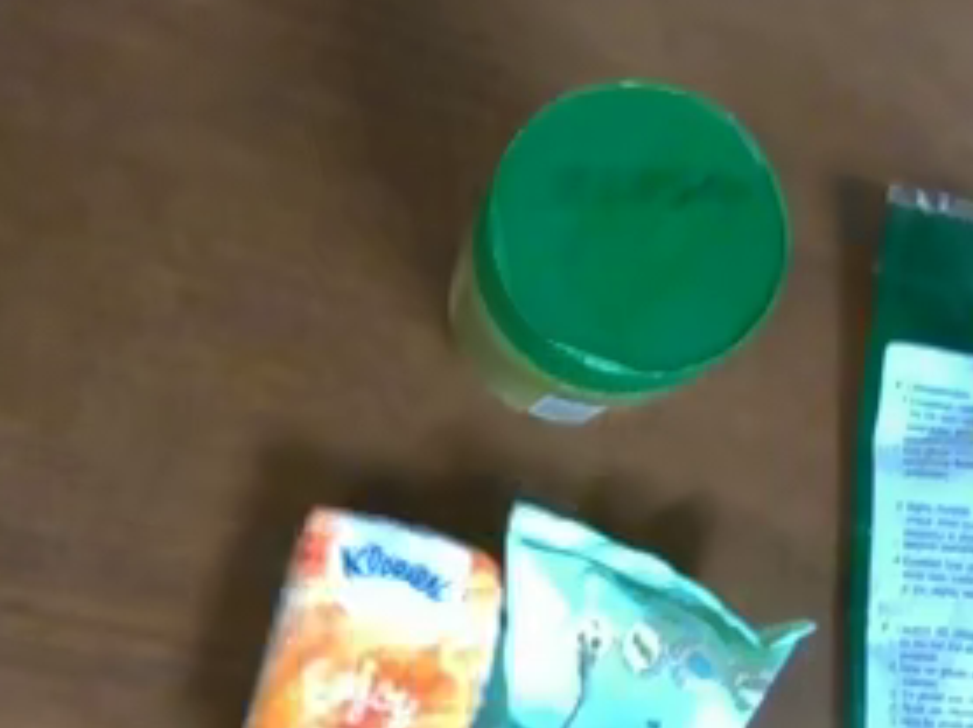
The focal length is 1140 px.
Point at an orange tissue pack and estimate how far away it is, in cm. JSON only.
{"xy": [386, 628], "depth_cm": 27.6}
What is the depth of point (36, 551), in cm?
29.3
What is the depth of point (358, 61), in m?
0.329
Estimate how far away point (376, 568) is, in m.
0.277
